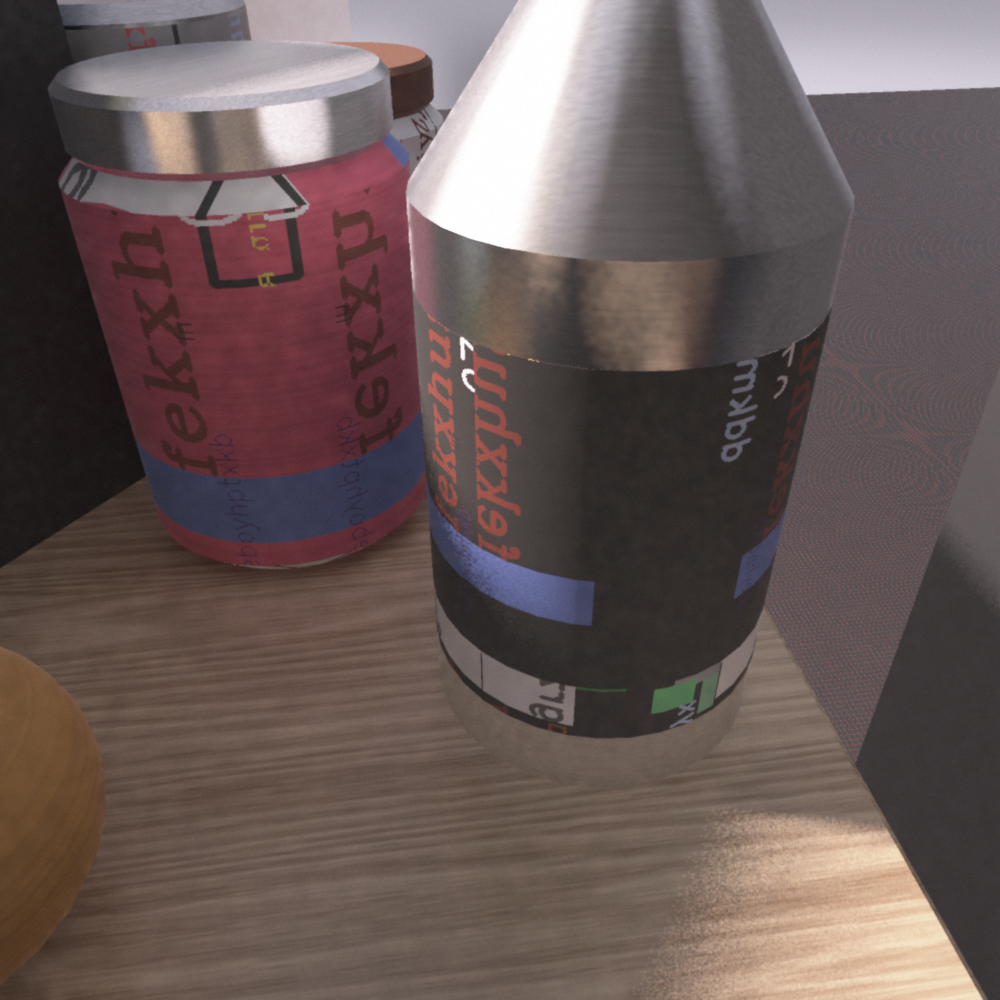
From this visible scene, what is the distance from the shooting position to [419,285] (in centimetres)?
13.5

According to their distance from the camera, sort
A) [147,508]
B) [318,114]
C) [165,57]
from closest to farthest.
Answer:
[318,114]
[165,57]
[147,508]

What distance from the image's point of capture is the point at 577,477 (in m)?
0.130

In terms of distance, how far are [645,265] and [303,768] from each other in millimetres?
122

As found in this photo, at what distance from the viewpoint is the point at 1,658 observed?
0.138 m

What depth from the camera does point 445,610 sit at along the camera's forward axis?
171mm

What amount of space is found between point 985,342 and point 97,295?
2392 mm

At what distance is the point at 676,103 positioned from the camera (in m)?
0.109

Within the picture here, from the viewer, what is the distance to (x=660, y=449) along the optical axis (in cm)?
12.6

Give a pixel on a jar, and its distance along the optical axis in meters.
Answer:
(253,288), 0.177 meters

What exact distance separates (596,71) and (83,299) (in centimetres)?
16.8

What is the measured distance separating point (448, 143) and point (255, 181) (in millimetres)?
61

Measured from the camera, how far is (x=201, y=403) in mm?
192

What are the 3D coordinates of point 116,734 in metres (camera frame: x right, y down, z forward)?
(-0.081, 0.050, 0.184)

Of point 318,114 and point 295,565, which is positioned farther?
point 295,565

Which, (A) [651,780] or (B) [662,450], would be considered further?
(A) [651,780]

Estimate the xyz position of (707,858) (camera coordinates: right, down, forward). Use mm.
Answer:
(38, 66, 160)

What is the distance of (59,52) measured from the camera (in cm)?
20.3
